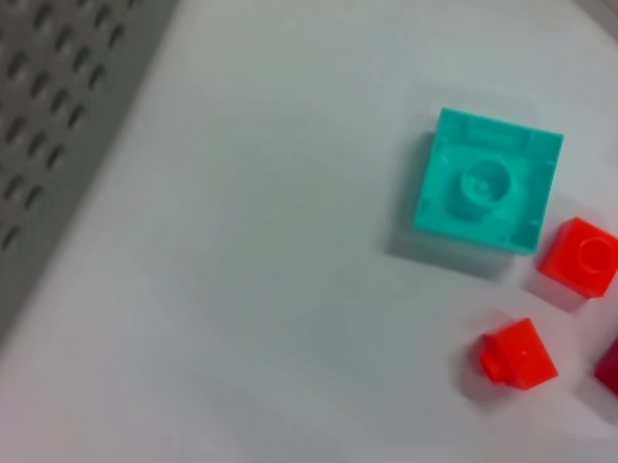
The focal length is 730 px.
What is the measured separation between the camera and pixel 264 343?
0.635ft

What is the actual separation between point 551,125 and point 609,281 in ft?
0.149

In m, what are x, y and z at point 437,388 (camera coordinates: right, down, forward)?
(0.034, 0.041, 0.191)

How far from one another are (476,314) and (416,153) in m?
0.046

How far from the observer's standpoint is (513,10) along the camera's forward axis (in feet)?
0.676

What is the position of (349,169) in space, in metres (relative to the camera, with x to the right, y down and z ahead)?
(0.011, -0.017, 0.200)

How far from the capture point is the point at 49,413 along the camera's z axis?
19.2 cm

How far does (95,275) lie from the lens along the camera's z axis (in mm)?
197

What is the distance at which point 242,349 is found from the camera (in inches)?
7.62

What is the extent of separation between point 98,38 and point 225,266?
0.067m

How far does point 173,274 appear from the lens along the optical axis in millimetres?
197

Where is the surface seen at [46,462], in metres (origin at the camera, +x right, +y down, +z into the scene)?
(-0.069, 0.061, 0.190)

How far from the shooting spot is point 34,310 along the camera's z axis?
195 mm

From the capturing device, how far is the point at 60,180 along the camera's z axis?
17.0 cm

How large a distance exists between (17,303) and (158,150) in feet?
0.181

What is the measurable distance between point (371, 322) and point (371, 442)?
31 mm

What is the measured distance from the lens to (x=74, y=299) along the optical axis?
196mm

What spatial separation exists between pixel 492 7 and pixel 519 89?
0.024 meters
